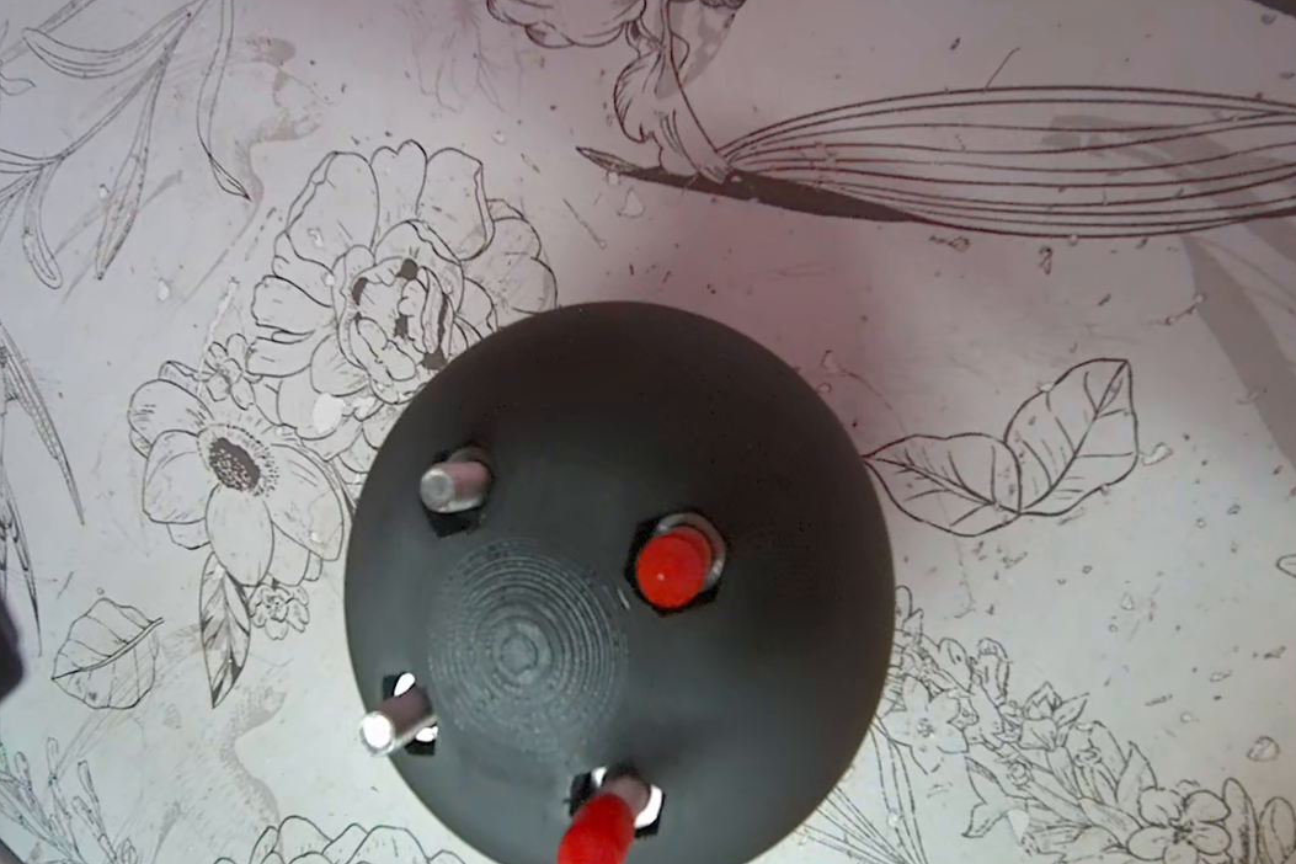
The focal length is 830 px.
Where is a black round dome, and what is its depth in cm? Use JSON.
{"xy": [633, 417], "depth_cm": 14.2}
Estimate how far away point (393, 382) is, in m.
0.27
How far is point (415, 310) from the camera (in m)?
0.27
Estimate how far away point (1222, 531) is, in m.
0.20
